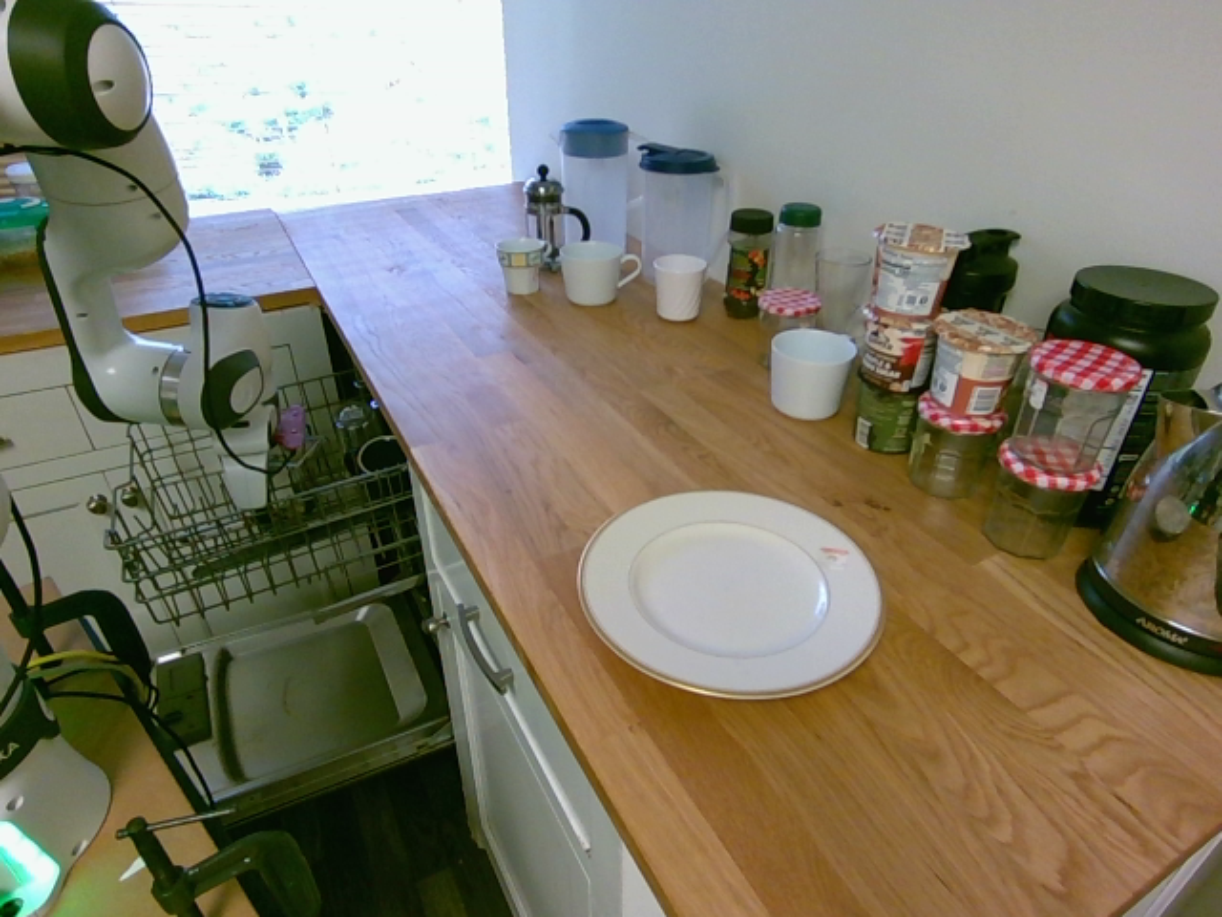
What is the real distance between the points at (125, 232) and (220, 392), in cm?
20.6
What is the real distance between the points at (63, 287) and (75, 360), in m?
0.096
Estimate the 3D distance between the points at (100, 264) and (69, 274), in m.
0.045
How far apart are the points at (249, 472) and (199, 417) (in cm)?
11.7
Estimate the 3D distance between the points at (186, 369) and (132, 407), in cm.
7.5
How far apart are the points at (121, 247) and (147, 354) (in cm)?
17.6
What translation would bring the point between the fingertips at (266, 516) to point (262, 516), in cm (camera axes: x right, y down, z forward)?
0.0, -0.1, -1.2
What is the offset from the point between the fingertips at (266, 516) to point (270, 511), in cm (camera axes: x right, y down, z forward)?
1.3, -1.0, -1.6
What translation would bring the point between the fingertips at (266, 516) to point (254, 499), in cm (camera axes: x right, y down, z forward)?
4.9, -3.3, -13.6
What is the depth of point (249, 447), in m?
0.918
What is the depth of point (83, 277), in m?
0.711
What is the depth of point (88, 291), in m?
0.733
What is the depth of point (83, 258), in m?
0.690
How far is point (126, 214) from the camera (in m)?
0.651
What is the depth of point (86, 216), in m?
0.649
